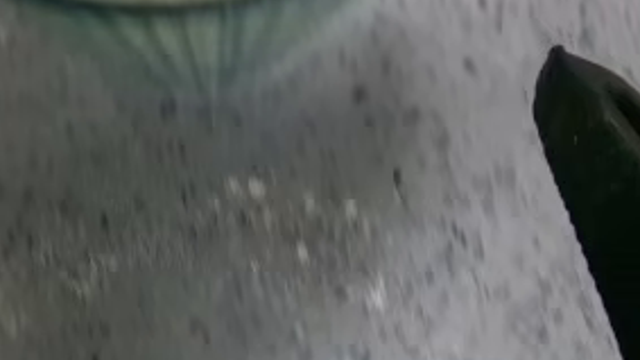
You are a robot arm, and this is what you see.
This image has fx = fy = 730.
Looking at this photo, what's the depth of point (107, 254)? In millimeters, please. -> Roughly 177 millimetres from the viewpoint.
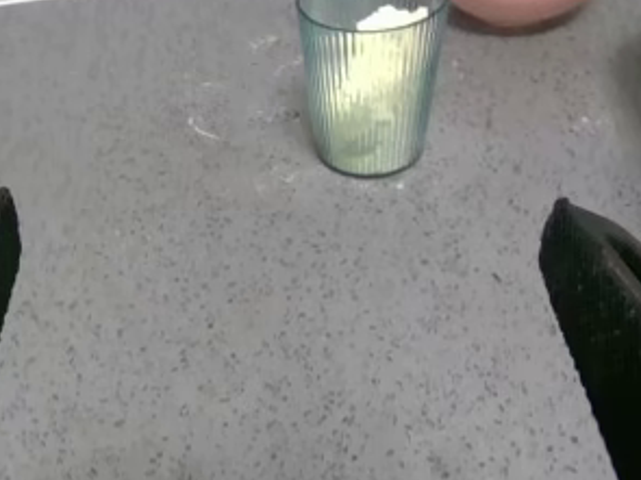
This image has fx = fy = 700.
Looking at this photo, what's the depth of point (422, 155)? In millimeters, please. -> Roughly 473 millimetres from the viewpoint.
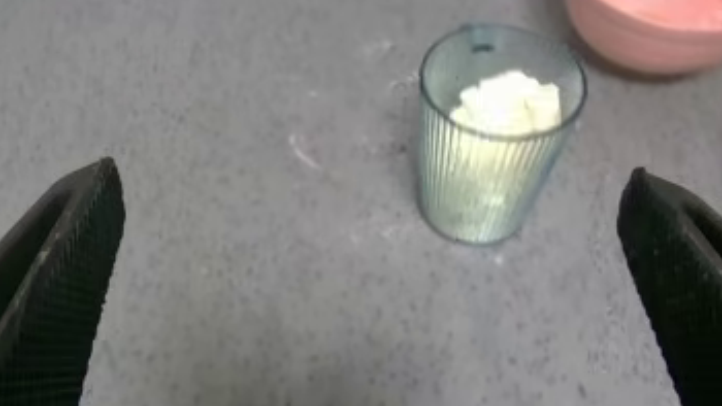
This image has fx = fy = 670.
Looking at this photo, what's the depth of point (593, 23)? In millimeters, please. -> Roughly 461 millimetres from the viewpoint.
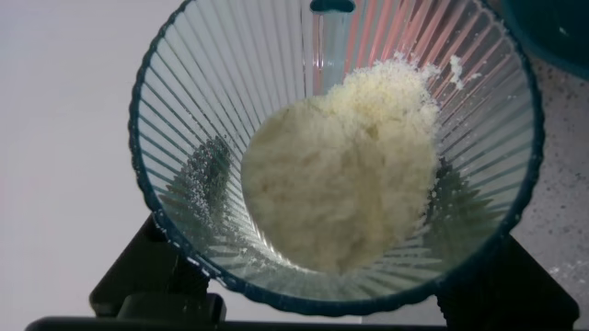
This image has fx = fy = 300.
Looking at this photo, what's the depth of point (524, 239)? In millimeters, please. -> Roughly 284 millimetres from the viewpoint.
